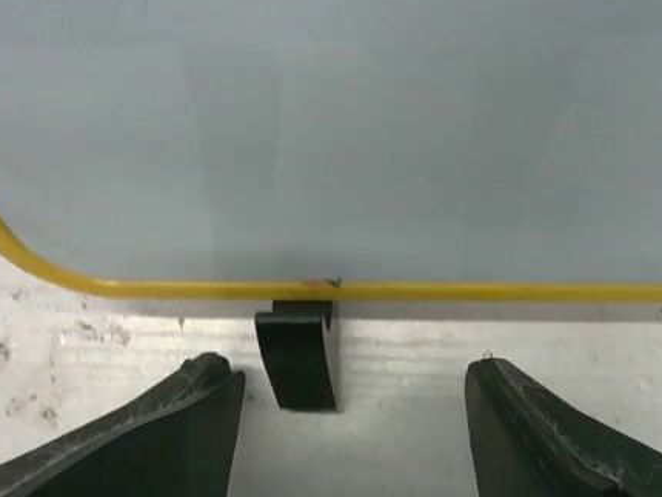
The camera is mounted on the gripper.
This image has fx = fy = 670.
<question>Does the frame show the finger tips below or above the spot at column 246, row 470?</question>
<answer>above</answer>
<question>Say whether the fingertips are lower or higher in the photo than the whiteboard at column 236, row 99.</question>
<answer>lower</answer>
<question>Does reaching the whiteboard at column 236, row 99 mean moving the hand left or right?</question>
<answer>left</answer>
